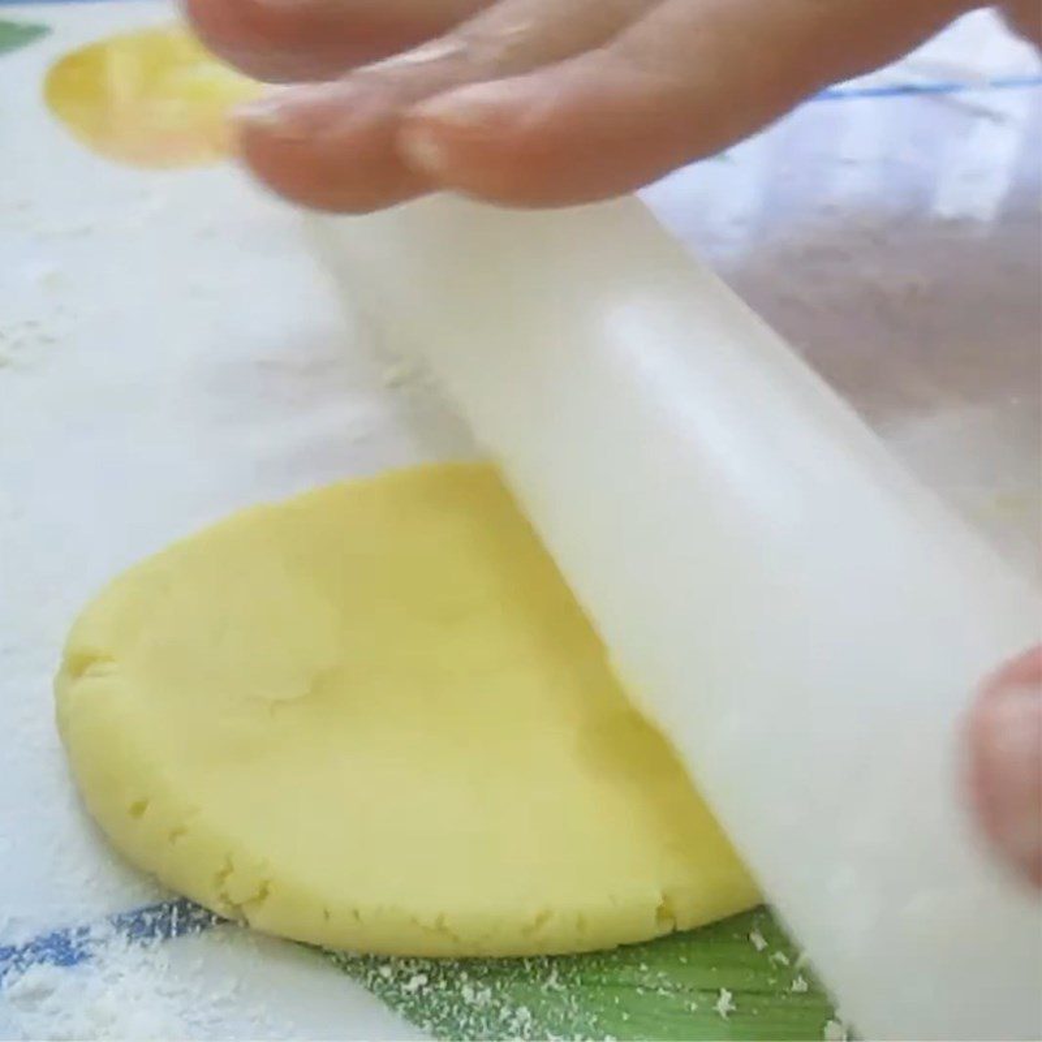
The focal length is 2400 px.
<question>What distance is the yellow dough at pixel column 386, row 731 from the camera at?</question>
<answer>0.348m</answer>
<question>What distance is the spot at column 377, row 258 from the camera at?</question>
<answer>0.411m</answer>
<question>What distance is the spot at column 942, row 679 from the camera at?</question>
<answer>0.299m</answer>
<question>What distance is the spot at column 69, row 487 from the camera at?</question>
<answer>0.406m</answer>
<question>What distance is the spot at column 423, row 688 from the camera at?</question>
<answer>0.356m</answer>
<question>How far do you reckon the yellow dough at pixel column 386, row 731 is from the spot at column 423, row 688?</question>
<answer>0.011m</answer>
